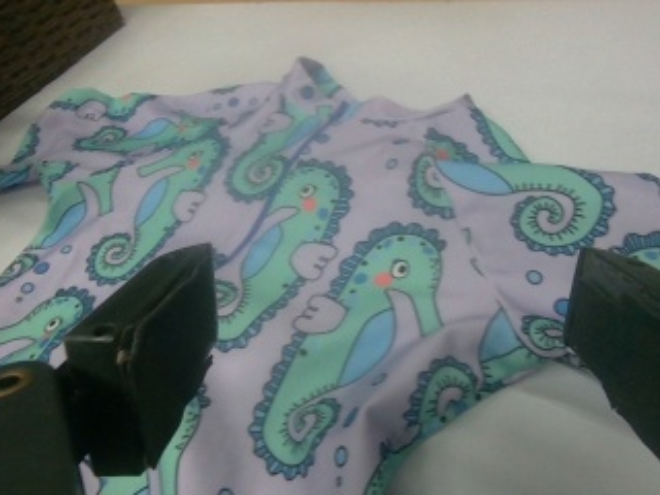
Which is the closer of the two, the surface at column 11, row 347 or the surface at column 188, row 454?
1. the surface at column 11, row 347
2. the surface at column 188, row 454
2
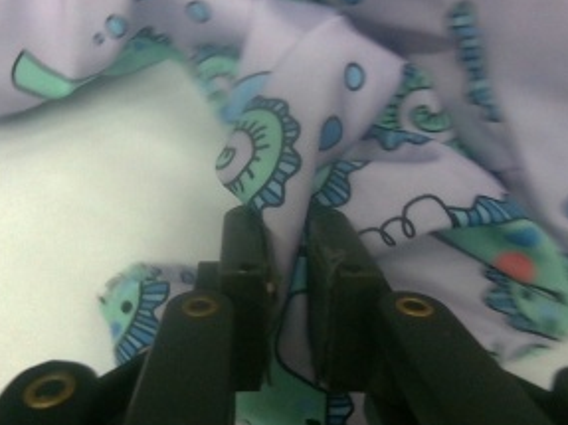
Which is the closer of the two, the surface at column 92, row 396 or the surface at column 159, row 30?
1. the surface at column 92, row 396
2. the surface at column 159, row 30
1
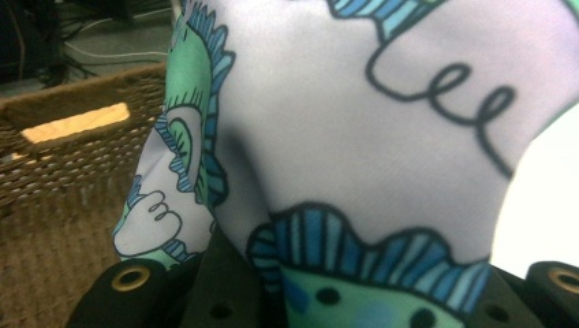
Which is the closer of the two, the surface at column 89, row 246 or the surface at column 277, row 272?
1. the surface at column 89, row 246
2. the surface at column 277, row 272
2
